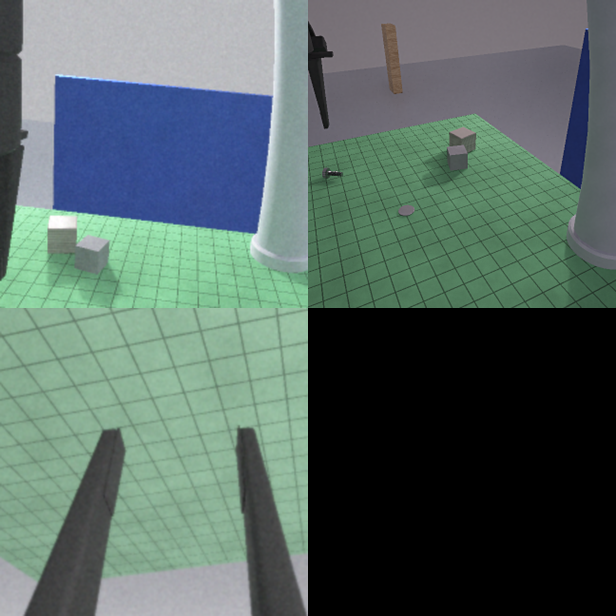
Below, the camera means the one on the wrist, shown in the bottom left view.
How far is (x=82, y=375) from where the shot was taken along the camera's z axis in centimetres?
26.6

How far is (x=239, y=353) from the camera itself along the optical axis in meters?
0.235

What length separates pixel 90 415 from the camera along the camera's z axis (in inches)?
11.79

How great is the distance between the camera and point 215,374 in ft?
0.827
